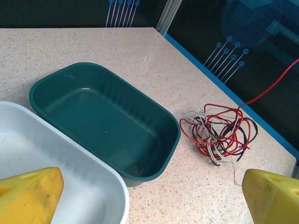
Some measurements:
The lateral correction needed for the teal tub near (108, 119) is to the left.
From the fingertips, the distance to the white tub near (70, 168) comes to twenty-two centimetres.
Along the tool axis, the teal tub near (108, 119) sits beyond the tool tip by twenty-five centimetres.
